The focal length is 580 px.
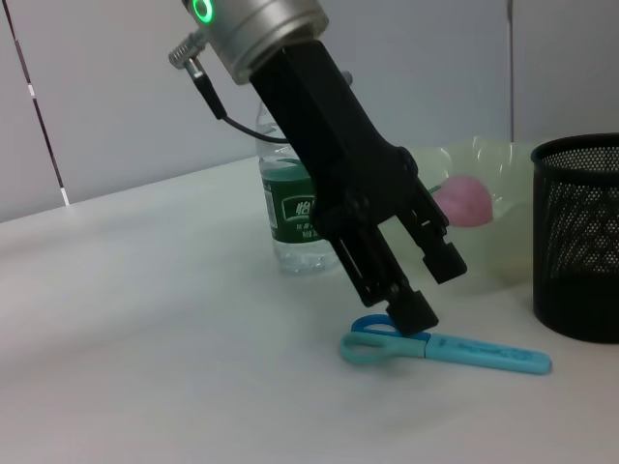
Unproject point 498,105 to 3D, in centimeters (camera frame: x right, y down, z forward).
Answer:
(18.3, -12.8, 59.2)

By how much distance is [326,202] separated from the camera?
28.2cm

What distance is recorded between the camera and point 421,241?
30.8cm

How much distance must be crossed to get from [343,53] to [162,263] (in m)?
0.435

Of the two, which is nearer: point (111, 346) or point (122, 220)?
point (111, 346)

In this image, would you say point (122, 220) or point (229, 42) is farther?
point (122, 220)

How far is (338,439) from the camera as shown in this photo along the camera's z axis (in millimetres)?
297

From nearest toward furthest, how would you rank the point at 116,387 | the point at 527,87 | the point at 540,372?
1. the point at 540,372
2. the point at 116,387
3. the point at 527,87

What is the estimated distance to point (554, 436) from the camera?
279 millimetres

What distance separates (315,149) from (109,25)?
59.5cm

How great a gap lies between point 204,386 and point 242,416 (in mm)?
42

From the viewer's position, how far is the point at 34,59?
73.0cm

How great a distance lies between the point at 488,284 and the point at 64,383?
29.6cm

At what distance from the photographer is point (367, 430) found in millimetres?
300

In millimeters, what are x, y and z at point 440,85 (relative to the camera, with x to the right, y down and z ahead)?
(140, -167, 662)

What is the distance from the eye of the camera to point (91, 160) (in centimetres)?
79.7

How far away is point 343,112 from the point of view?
10.71 inches

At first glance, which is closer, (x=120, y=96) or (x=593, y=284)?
(x=593, y=284)

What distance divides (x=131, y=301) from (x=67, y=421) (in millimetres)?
150

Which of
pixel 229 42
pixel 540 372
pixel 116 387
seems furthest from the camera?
pixel 116 387

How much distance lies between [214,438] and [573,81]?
1.359 feet

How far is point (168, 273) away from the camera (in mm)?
525

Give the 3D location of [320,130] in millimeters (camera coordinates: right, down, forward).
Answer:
(2, -48, 269)
